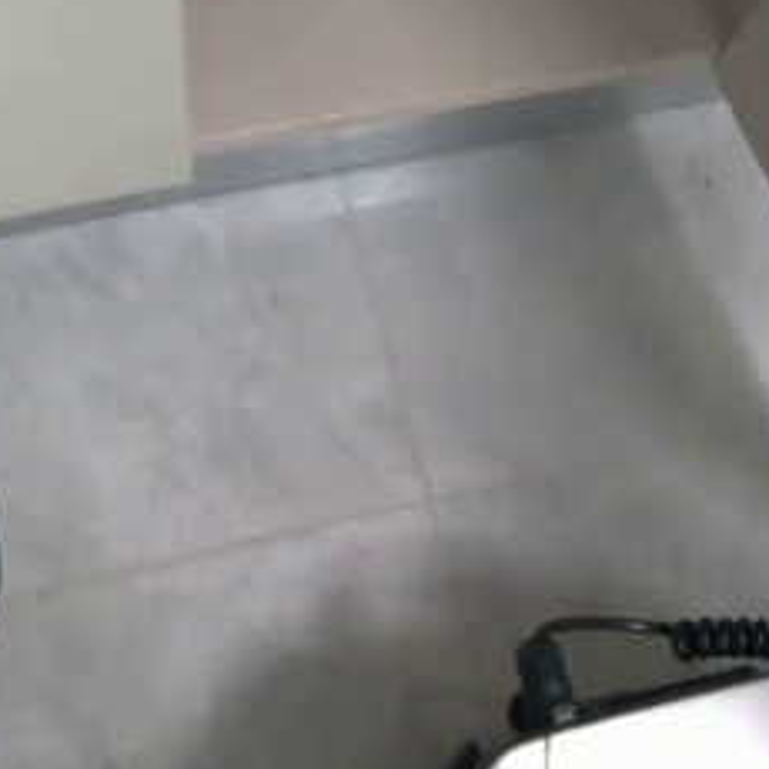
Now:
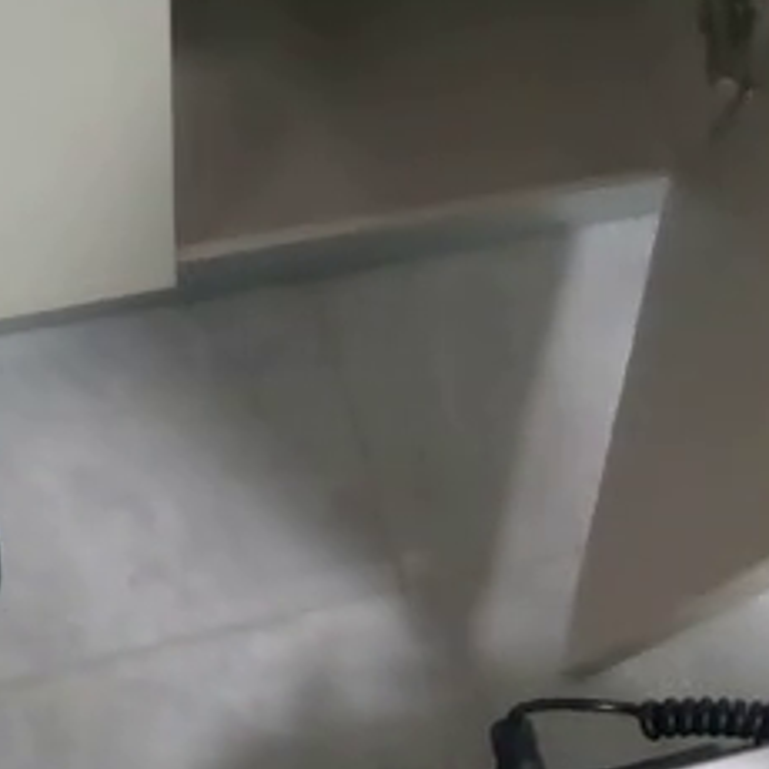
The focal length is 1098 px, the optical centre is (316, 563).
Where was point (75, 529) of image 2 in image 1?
[92, 438]
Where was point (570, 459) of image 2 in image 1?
[607, 366]
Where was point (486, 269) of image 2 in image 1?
[522, 162]
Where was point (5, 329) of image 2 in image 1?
[17, 228]
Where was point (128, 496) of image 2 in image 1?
[147, 404]
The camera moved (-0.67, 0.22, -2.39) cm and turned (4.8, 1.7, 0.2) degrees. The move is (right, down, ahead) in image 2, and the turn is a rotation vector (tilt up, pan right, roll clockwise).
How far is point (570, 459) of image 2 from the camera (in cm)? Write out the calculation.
In image 1: (607, 366)
Lens distortion: small
With the camera's turn undone = (607, 366) rotated by (-4.8, -1.7, -0.2) degrees = (569, 460)
Shift in x = 569 - 570 = -1 px, too small to triangulate
Depth by eye ≈ 86.6 cm
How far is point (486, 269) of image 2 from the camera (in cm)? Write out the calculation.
In image 1: (522, 162)
Lens distortion: small
With the camera's turn undone = (522, 162) rotated by (-4.8, -1.7, -0.2) degrees = (482, 264)
Shift in y = 264 - 269 = -5 px, too small to triangulate
Depth by eye ≈ 90.1 cm
